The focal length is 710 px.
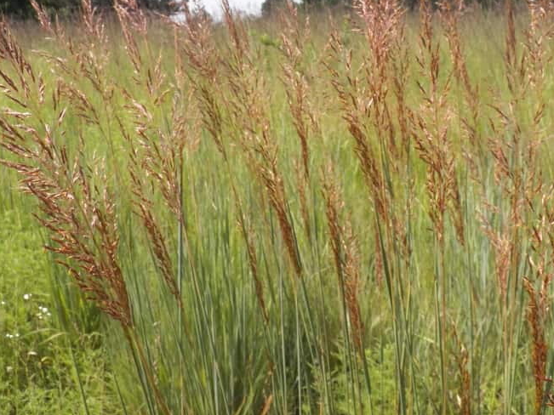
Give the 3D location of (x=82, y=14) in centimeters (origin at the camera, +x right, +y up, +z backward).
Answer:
(-47, 47, -173)

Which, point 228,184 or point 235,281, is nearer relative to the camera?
point 235,281

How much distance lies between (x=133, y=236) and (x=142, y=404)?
0.64 meters

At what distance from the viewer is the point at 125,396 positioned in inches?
107

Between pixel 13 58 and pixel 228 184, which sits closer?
pixel 13 58

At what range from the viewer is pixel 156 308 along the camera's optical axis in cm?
249

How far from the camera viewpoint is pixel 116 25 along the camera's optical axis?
528 inches

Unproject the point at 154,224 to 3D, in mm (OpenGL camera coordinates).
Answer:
(-182, -25, -1065)

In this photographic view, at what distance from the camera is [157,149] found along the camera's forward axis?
1.11 meters

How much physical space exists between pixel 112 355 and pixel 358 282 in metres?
1.61

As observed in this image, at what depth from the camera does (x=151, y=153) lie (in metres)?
1.11

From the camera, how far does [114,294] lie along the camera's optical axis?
105 cm

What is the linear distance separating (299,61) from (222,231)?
3.79ft

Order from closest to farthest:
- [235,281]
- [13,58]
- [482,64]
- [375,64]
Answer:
[13,58] → [375,64] → [235,281] → [482,64]

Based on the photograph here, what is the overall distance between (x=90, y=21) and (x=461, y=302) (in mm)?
1575

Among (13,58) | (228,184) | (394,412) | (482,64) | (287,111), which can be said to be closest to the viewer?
(13,58)

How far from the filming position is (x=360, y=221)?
353 cm

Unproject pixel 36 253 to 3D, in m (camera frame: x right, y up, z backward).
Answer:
(-1.20, -0.23, -3.60)

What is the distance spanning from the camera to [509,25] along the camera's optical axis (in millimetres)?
1731

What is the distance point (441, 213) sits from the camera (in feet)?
3.64

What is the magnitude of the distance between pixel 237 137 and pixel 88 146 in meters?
3.39

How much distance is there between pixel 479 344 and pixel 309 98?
110 centimetres

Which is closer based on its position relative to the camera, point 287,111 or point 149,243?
point 149,243
